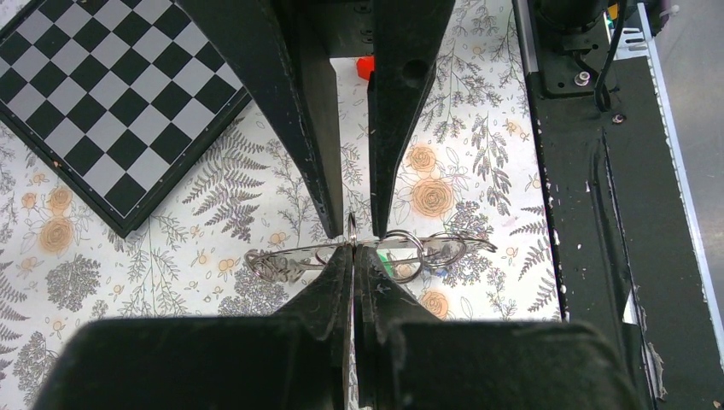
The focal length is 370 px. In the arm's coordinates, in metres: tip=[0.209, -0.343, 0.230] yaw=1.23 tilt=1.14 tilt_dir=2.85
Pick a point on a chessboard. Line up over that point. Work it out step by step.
Chessboard: at (124, 94)
Where the gripper would land: (385, 285)
Offset right in the picture ≈ -0.289 m
Offset up in the picture ≈ 0.208 m
Picture right, in the arm's axes = (cos(yaw), sin(yaw)) = (cos(1.23), sin(1.23)) = (0.334, 0.942)
Picture up, in the arm's axes = (-sin(yaw), cos(yaw)) = (-0.942, 0.334)
Move = offset right × picture right + offset up × picture up = -0.289 × (0.334, 0.942) + 0.208 × (-0.942, 0.334) = (-0.292, -0.203) m
New position = tip + move = (0.209, -0.343) + (-0.292, -0.203) = (-0.083, -0.546) m
Length of the move = √((-0.292)² + (-0.203)²) = 0.356 m
Already lined up (within 0.02 m)? 0.356 ≥ 0.02, so no
